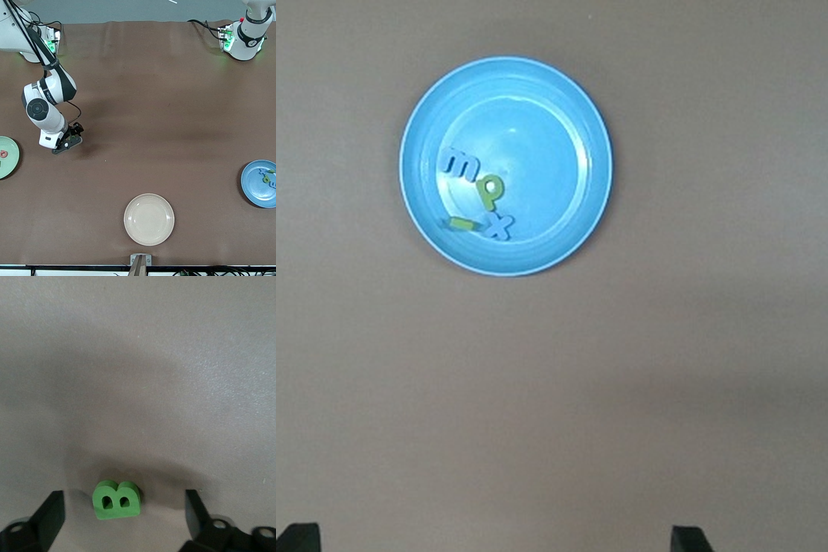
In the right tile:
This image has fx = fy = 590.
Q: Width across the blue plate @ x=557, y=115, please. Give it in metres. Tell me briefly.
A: The blue plate @ x=557, y=115 has a width of 0.199m.
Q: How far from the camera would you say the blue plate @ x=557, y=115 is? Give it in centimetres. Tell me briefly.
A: The camera sees the blue plate @ x=557, y=115 at a depth of 55.2cm.
